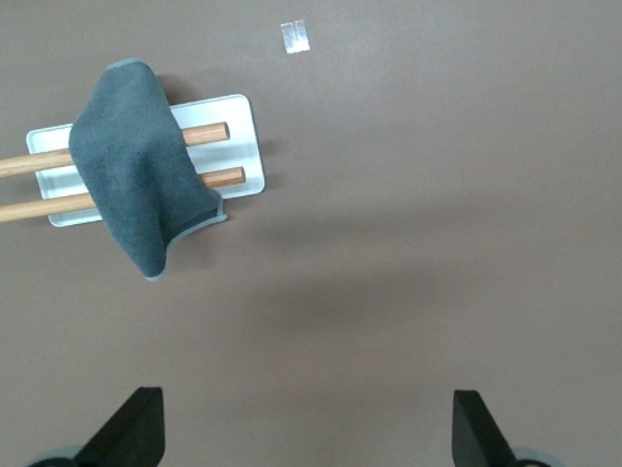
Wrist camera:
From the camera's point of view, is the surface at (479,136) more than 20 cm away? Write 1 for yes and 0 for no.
1
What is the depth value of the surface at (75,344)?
Around 59.0 cm.
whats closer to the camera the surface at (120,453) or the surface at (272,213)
The surface at (120,453) is closer to the camera.
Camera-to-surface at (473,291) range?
54.8 cm or so.
